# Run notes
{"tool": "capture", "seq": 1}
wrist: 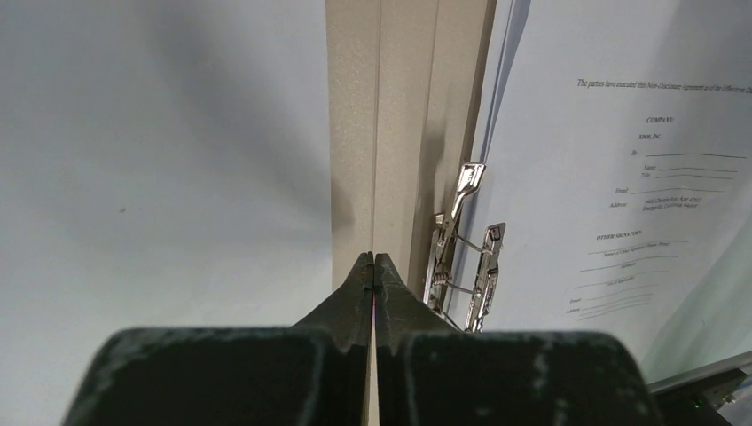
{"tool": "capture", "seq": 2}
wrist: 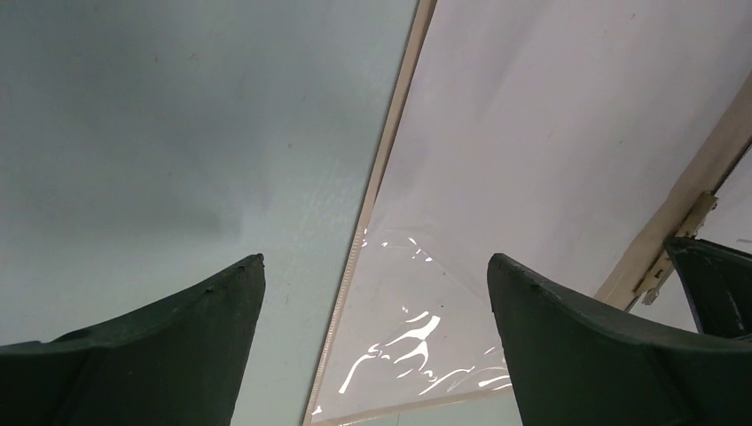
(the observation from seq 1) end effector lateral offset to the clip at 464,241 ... right by 4.2 centimeters
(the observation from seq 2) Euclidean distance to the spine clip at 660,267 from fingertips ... 29.0 centimeters
